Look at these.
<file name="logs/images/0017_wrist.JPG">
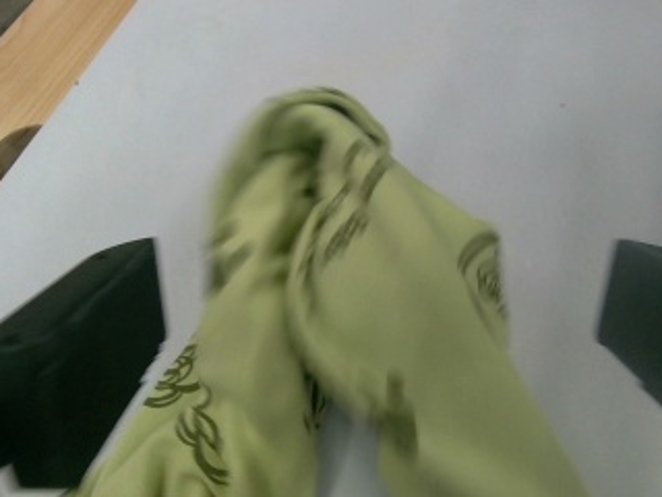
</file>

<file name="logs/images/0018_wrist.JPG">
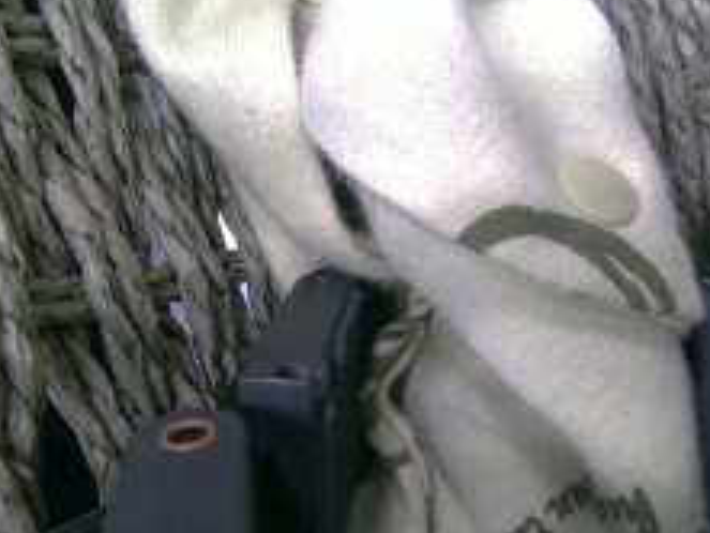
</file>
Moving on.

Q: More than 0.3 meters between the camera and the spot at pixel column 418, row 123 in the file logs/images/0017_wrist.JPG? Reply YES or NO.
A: NO
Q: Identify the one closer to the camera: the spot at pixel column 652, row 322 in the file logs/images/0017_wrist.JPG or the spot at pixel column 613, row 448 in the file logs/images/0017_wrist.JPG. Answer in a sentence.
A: Of the spot at pixel column 652, row 322 in the file logs/images/0017_wrist.JPG and the spot at pixel column 613, row 448 in the file logs/images/0017_wrist.JPG, nearest the camera position is the spot at pixel column 652, row 322 in the file logs/images/0017_wrist.JPG.
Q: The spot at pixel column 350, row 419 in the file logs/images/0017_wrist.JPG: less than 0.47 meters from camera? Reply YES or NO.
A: YES
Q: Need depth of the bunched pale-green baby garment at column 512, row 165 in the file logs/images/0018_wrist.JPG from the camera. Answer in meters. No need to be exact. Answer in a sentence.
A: Seen from the camera, the bunched pale-green baby garment at column 512, row 165 in the file logs/images/0018_wrist.JPG lies at a depth of 0.06 meters.
